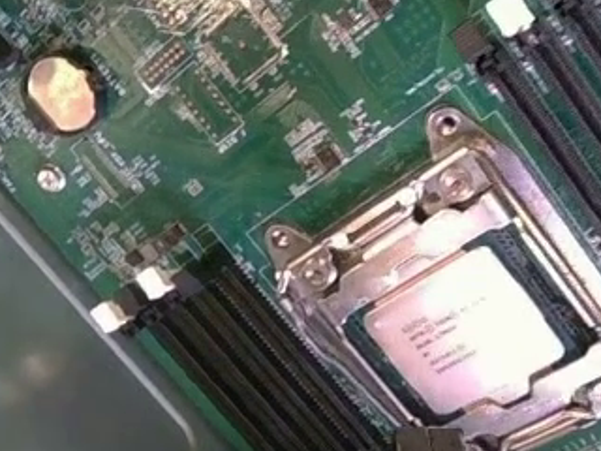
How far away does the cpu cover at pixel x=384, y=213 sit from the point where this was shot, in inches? Close to 7.3 in.
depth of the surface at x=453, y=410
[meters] The camera is 0.200 m from the surface at x=453, y=410.
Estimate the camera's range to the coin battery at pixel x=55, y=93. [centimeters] Roughly 20.2 cm.
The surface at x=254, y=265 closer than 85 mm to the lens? No
